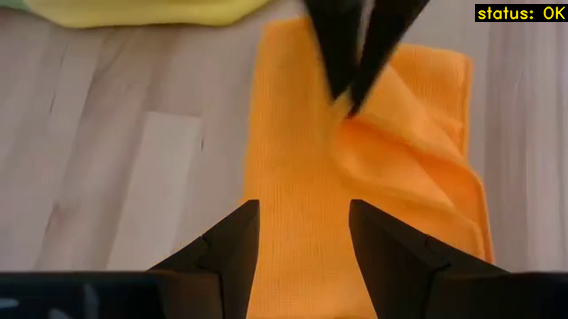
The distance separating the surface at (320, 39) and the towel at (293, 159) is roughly 0.078 meters.
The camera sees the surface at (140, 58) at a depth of 0.223 meters.
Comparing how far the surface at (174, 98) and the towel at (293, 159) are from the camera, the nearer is the towel at (293, 159).
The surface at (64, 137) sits 0.211 meters from the camera.
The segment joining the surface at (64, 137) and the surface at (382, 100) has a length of 0.228 meters.
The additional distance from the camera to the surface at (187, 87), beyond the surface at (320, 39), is 0.086 meters.
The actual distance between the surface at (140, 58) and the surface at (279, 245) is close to 0.177 meters.
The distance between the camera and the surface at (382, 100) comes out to 0.182 meters.
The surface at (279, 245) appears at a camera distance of 0.171 meters.
